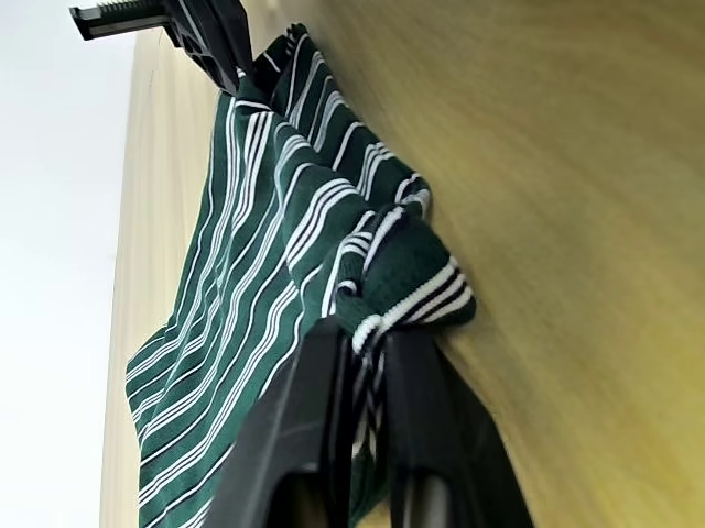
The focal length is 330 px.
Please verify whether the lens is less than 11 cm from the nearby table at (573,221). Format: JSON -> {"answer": true}
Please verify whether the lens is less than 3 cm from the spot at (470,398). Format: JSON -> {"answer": false}
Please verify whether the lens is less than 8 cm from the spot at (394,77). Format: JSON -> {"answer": false}
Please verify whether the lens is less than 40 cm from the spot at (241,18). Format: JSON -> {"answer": true}
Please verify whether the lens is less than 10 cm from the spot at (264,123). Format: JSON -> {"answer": false}
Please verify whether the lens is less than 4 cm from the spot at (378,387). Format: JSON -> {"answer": false}
